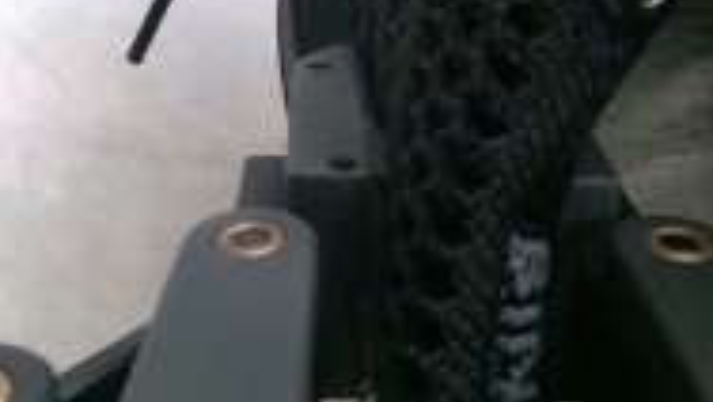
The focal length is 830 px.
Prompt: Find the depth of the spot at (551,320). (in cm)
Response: It's about 8.1 centimetres away.

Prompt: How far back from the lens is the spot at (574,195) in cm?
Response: Close to 8.2 centimetres.

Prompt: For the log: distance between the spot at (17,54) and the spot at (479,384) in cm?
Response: Close to 37.3 centimetres.

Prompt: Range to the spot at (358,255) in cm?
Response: Around 8.9 centimetres.

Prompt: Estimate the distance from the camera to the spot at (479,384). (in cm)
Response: The camera is 7.7 centimetres from the spot at (479,384).

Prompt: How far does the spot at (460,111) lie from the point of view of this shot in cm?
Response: I'd estimate 7.7 centimetres.

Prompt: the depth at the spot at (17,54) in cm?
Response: 39.4 centimetres from the camera.

